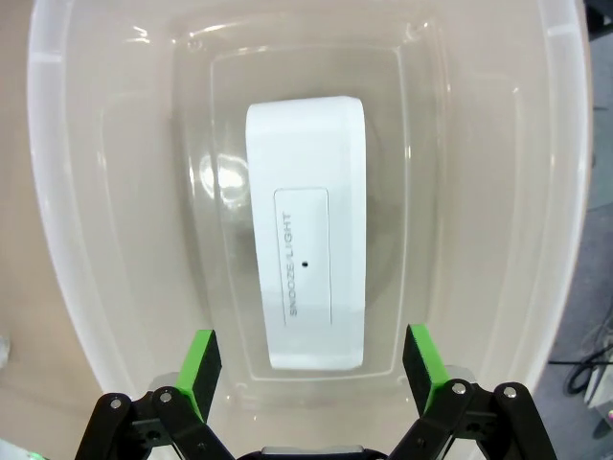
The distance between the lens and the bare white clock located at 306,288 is 15.4 centimetres.
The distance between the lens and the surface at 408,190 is 21.0 centimetres.
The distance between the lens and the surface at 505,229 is 16.1 centimetres.
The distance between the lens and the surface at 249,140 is 13.4 centimetres.
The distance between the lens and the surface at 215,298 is 23.9 centimetres.
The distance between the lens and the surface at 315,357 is 16.9 centimetres.
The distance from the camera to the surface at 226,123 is 19.9 centimetres.
